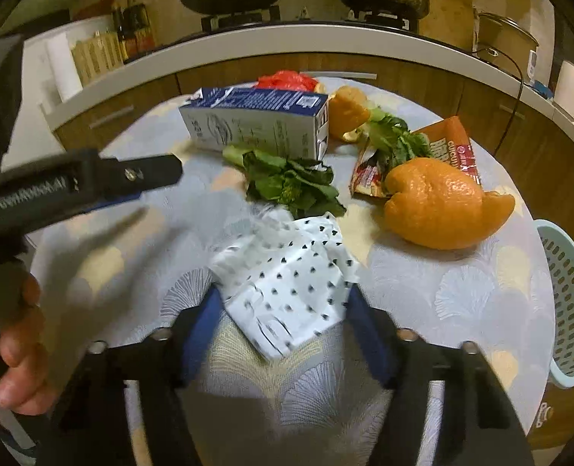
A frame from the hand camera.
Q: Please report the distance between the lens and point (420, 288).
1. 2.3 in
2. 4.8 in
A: 2
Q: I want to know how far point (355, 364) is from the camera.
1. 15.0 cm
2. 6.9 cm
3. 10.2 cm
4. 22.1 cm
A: 3
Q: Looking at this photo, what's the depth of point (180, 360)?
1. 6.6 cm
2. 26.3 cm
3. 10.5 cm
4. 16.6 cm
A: 1
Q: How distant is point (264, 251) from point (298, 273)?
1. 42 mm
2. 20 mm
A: 2
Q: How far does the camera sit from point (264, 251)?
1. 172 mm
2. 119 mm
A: 2
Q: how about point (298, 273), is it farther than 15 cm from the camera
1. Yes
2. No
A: 2
